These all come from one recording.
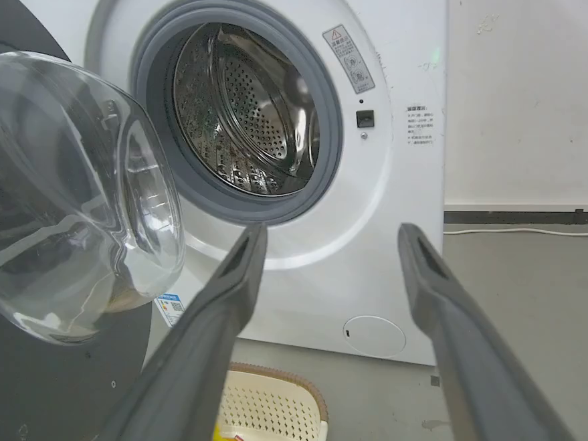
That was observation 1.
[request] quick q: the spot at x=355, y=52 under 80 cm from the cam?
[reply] Yes.
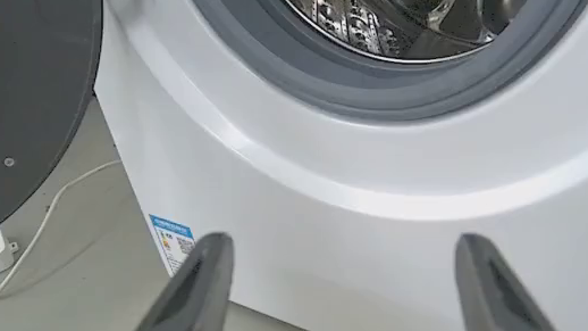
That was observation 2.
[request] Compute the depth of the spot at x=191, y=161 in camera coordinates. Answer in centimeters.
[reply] The estimated depth of the spot at x=191, y=161 from the camera is 56.9 cm.
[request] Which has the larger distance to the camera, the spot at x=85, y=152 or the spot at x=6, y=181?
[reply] Of the spot at x=85, y=152 and the spot at x=6, y=181, the camera is farther from the spot at x=85, y=152.
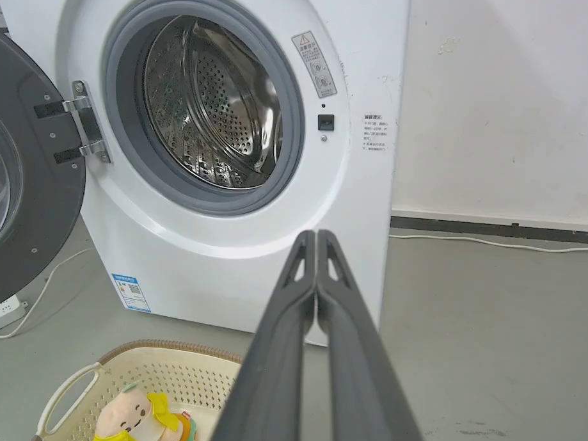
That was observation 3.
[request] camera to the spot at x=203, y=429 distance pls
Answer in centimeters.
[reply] The spot at x=203, y=429 appears at a camera distance of 53.3 cm.
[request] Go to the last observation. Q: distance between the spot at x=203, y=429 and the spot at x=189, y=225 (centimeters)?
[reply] The segment joining the spot at x=203, y=429 and the spot at x=189, y=225 has a length of 35.5 cm.
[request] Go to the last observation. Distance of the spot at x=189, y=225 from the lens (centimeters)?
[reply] The spot at x=189, y=225 is at a depth of 59.7 cm.
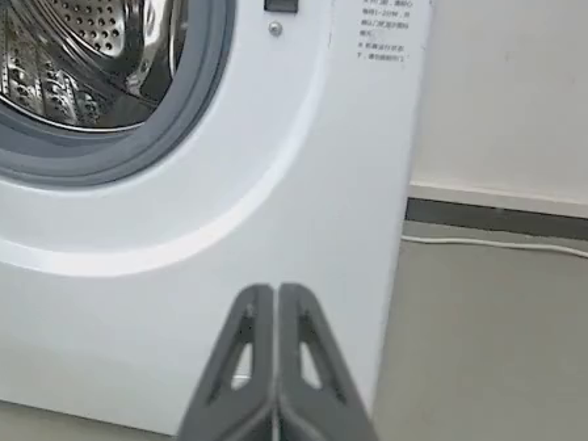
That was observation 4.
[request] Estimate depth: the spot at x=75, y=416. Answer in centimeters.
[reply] The depth of the spot at x=75, y=416 is 70.3 cm.
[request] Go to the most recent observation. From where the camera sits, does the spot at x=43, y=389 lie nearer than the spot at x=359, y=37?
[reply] No.
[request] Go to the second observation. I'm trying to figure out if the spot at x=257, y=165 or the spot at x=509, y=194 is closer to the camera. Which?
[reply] Looking at the spot at x=257, y=165 and the spot at x=509, y=194, the camera sits closer to the spot at x=509, y=194.
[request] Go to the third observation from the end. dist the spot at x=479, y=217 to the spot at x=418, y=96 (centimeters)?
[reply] Measured point to point, the spot at x=479, y=217 and the spot at x=418, y=96 are 9.9 cm apart.
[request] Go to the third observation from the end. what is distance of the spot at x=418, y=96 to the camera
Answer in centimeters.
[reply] The spot at x=418, y=96 appears at a camera distance of 40.6 cm.
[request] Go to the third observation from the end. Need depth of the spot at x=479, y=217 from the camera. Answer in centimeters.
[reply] From the lens, the spot at x=479, y=217 is about 40.4 cm away.
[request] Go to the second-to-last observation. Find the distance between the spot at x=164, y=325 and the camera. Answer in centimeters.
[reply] The camera sees the spot at x=164, y=325 at a depth of 75.8 cm.
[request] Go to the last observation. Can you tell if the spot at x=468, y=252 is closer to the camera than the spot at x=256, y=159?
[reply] No.
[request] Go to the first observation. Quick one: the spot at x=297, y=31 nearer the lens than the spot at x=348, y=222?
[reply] Yes.
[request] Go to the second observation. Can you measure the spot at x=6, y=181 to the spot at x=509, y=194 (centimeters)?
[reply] Going straight from the spot at x=6, y=181 to the spot at x=509, y=194 covers 41.1 cm.
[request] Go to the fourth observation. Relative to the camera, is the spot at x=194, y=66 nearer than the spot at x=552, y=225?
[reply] Yes.
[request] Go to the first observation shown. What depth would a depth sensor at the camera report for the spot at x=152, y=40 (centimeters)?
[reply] Relative to the camera, the spot at x=152, y=40 sits at a depth of 46.0 cm.
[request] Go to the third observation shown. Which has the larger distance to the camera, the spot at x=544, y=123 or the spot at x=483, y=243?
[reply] Seen from the camera, of the spot at x=544, y=123 and the spot at x=483, y=243 the further one is the spot at x=483, y=243.
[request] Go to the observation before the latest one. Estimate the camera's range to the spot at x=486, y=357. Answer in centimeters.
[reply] Looking through the camera, the spot at x=486, y=357 is about 61.7 cm away.
